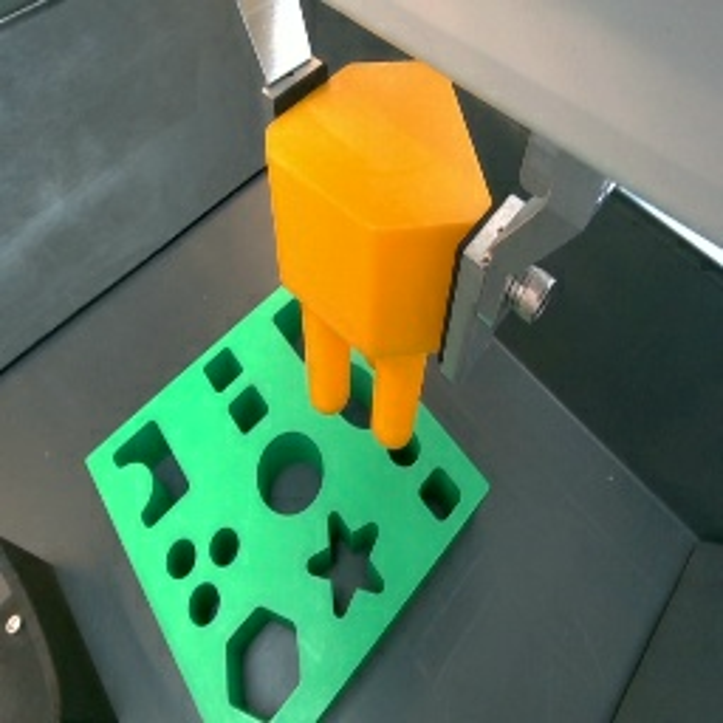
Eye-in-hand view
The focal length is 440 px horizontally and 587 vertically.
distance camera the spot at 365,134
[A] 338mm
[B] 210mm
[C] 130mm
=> [C] 130mm
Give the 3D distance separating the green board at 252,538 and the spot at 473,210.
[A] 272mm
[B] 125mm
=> [A] 272mm
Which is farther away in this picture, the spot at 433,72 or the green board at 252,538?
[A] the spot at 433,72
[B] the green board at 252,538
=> [B] the green board at 252,538
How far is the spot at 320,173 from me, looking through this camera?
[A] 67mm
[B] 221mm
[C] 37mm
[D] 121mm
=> [D] 121mm
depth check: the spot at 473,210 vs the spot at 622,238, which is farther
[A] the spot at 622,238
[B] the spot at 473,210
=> [A] the spot at 622,238
